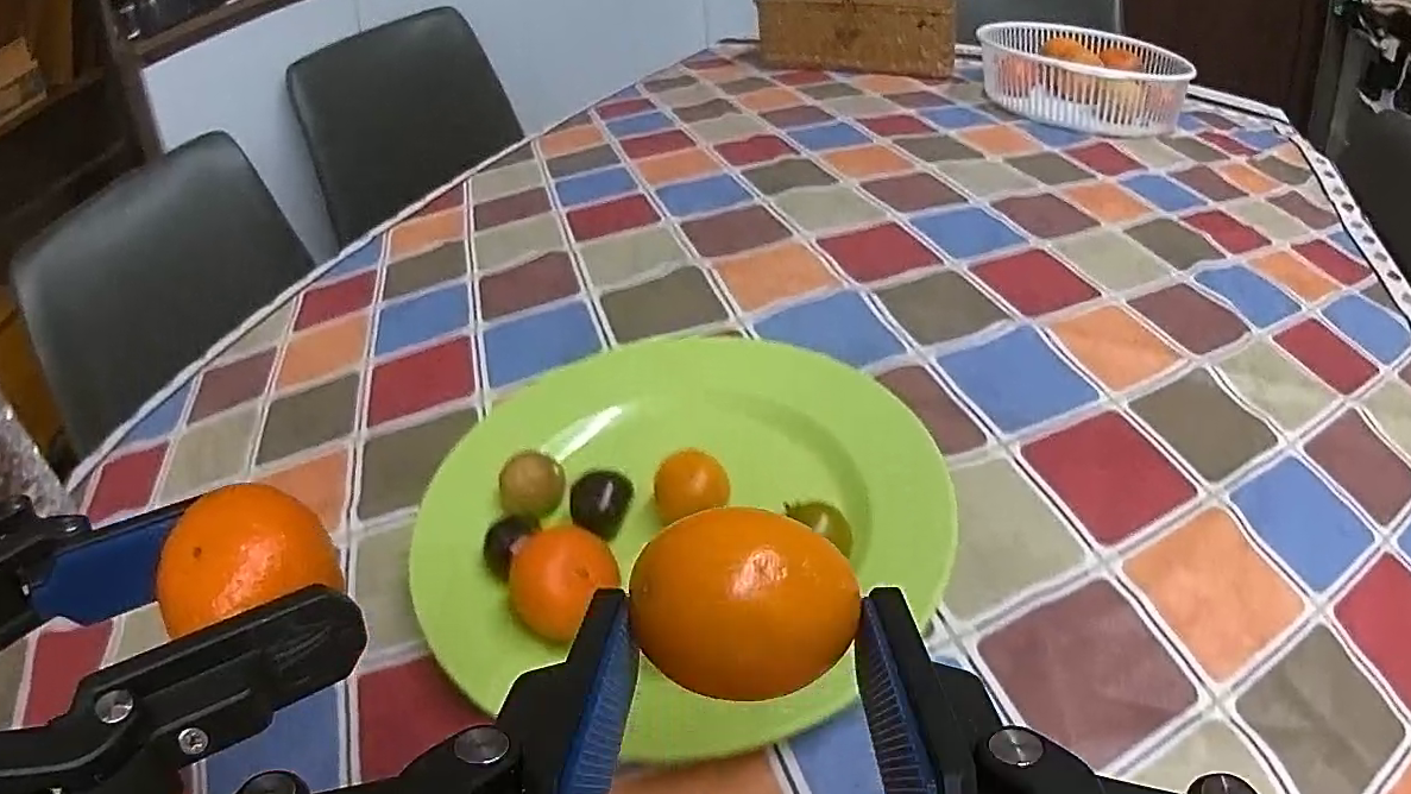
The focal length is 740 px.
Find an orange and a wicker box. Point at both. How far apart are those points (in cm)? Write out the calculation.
Orange: at (745, 607), depth ≈ 10.6 cm
Wicker box: at (811, 27), depth ≈ 85.1 cm
Gap across the image ≈ 52.7 cm
Depth gap = 85.1 − 10.6 = 74.5 cm
Straight-line distance = √(gap across the image² + depth gap²) = √(52.7² + 74.5²) = 91.3 cm
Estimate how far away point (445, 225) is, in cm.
57.9
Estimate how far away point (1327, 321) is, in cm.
39.0
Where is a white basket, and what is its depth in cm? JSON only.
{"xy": [1043, 87], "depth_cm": 68.6}
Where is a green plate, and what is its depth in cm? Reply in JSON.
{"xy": [792, 420], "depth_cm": 33.4}
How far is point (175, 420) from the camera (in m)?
0.393
